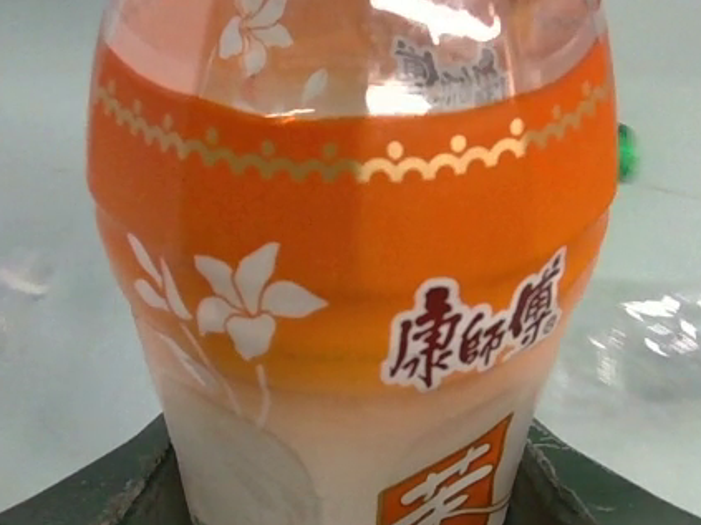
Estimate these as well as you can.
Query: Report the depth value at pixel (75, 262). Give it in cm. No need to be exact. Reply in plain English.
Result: Measured from the camera, pixel (75, 262) is 44 cm away.
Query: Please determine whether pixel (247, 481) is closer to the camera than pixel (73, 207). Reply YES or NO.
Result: YES
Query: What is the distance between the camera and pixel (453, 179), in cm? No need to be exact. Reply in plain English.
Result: Looking through the camera, pixel (453, 179) is about 6 cm away.
